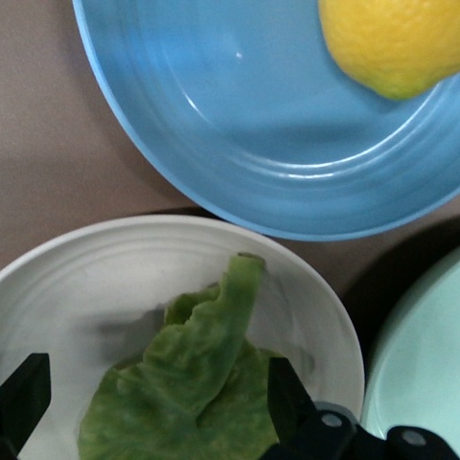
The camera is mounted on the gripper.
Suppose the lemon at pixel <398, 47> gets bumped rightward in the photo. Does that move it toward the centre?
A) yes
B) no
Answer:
B)
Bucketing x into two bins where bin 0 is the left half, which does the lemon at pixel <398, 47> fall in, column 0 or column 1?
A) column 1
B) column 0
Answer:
A)
